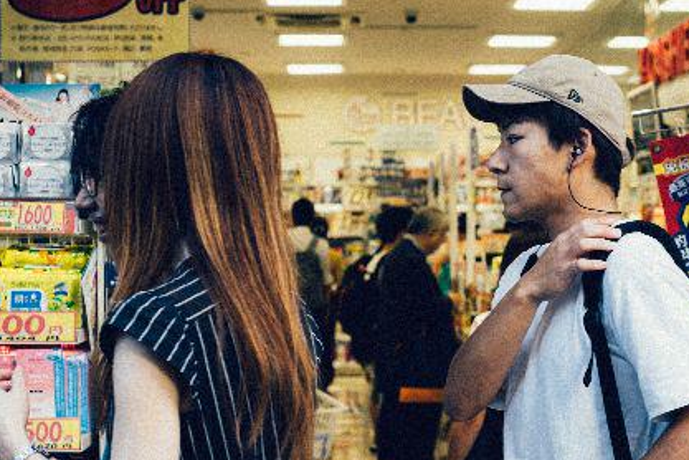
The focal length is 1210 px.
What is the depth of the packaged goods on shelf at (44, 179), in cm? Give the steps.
Endpoints: (18, 179), (70, 179)
Actual span ~ 13.3 cm
Apparent span = 70 - 18 = 52 px
Depth = focal length * actual span / apparent span = 1210 * 13.3 / 52 = 309.5 cm
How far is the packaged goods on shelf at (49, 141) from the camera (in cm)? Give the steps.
Endpoints: (21, 141), (71, 141)
Actual span ~ 13.1 cm
Apparent span = 71 - 21 = 50 px
Depth = focal length * actual span / apparent span = 1210 * 13.1 / 50 = 317.0 cm
